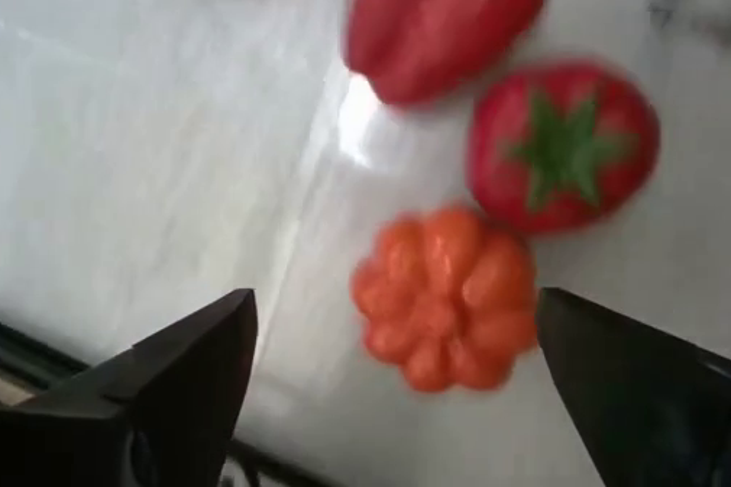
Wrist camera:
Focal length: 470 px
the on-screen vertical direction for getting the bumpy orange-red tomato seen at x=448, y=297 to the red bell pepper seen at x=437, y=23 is up
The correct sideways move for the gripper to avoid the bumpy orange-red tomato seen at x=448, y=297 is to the left.
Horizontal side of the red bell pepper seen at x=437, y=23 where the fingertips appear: left
